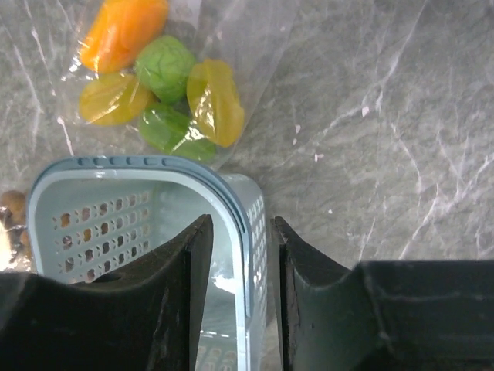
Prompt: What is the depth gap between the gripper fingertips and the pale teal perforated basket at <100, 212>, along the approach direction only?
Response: 3.9 inches ahead.

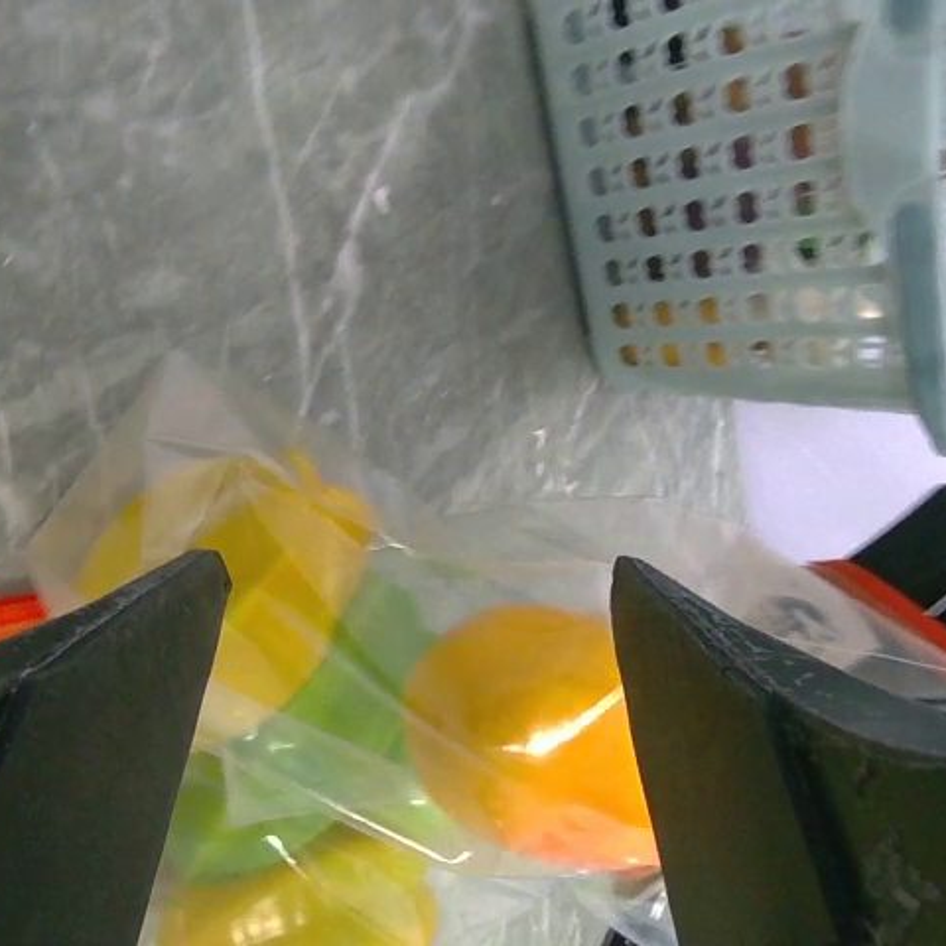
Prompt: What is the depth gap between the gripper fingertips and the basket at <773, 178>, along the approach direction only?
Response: 8.5 inches ahead.

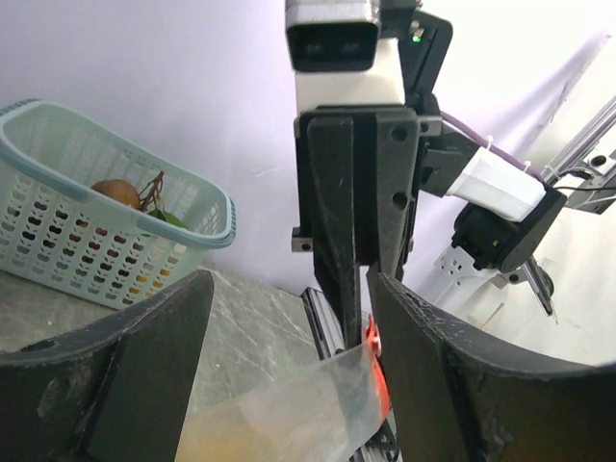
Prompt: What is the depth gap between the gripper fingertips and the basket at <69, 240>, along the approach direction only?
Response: 7.5 inches ahead.

